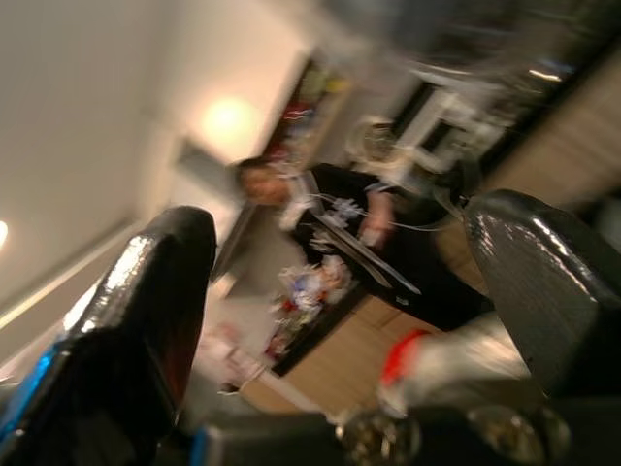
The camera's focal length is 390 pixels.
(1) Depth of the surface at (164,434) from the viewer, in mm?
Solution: Roughly 69 mm
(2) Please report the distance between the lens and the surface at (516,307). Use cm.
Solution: Roughly 8.0 cm
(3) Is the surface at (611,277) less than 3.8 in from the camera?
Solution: Yes
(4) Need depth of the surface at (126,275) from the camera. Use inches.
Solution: Roughly 2.5 in
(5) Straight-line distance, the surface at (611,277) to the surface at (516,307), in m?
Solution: Roughly 0.021 m
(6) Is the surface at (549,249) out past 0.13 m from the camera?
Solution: No
